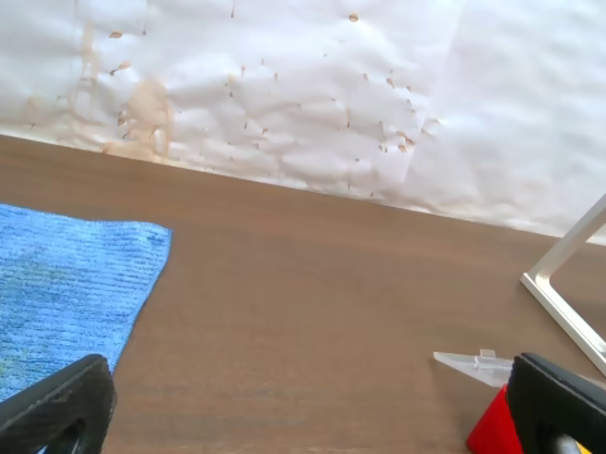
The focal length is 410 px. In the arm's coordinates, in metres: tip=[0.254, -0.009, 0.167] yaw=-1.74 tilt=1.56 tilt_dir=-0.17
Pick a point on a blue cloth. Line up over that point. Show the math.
Blue cloth: at (29, 281)
Where the gripper would land: below the picture
Gap right in the picture ≈ -0.195 m
Gap up in the picture ≈ 0.187 m
Picture right, in the arm's axes = (cos(yaw), sin(yaw)) = (cos(-1.74), sin(-1.74)) = (-0.168, -0.986)
Picture up, in the arm's axes = (-sin(yaw), cos(yaw)) = (0.986, -0.168)
Move = gap right × picture right + gap up × picture up = -0.195 × (-0.168, -0.986) + 0.187 × (0.986, -0.168) = (0.217, 0.161) m
New position = tip + move = (0.254, -0.009) + (0.217, 0.161) = (0.471, 0.152) m
Distance to move = √(0.217² + 0.161²) = 0.270 m
Lined up to begin with (within 0.02 m)? 0.270 ≥ 0.02, so no
